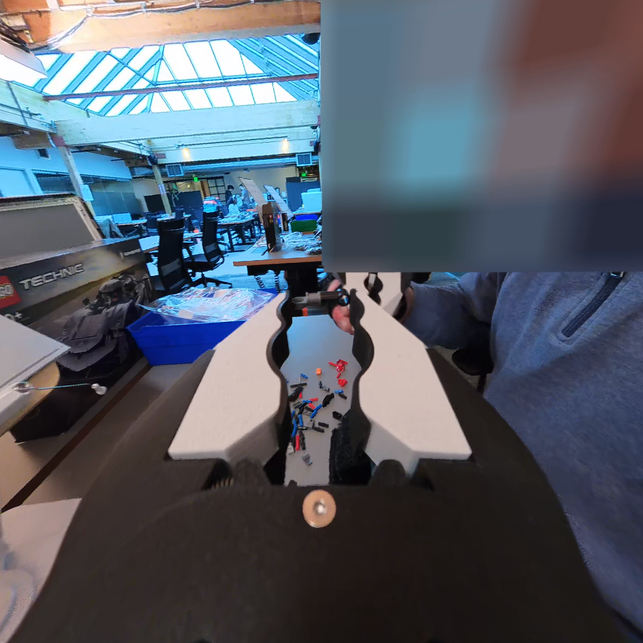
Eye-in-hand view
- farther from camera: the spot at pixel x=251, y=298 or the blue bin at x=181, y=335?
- Checking the spot at pixel x=251, y=298 against the blue bin at x=181, y=335, the farther from the camera turns out to be the spot at pixel x=251, y=298.
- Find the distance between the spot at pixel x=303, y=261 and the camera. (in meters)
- The camera sees the spot at pixel x=303, y=261 at a depth of 1.717 meters.
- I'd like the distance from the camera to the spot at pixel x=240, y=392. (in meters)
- The depth of the spot at pixel x=240, y=392 is 0.077 meters.
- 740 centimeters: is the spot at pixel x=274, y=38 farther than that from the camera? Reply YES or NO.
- NO
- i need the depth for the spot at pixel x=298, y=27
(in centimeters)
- Seen from the camera, the spot at pixel x=298, y=27 lies at a depth of 318.7 centimeters.
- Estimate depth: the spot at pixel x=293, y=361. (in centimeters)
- From where the picture was taken, the spot at pixel x=293, y=361 is about 58.3 centimeters away.
